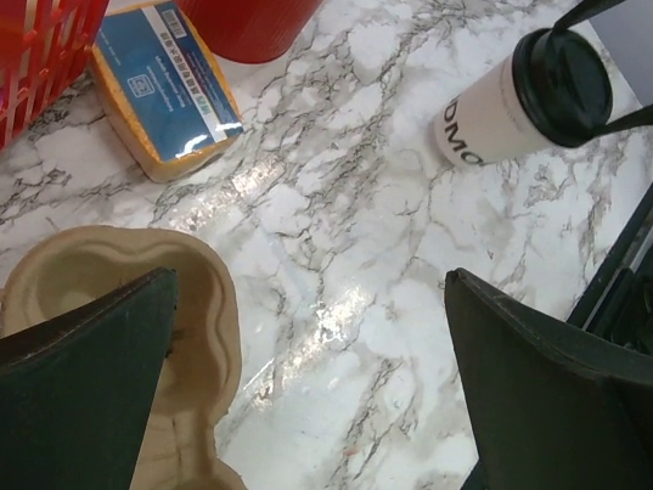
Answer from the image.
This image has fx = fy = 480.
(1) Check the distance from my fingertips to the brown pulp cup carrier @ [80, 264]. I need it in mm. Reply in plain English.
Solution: 141 millimetres, roughly.
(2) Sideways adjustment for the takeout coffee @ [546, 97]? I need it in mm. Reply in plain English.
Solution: 153 millimetres to the right to line up with the takeout coffee @ [546, 97].
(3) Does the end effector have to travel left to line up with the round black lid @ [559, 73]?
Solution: No.
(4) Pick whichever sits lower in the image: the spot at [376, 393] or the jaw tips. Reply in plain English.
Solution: In the image, the spot at [376, 393] appears lower than the jaw tips.
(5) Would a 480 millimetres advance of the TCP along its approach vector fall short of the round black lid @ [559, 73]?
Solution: No.
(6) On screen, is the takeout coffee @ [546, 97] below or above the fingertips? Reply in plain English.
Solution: The takeout coffee @ [546, 97] appears above the fingertips in the image.
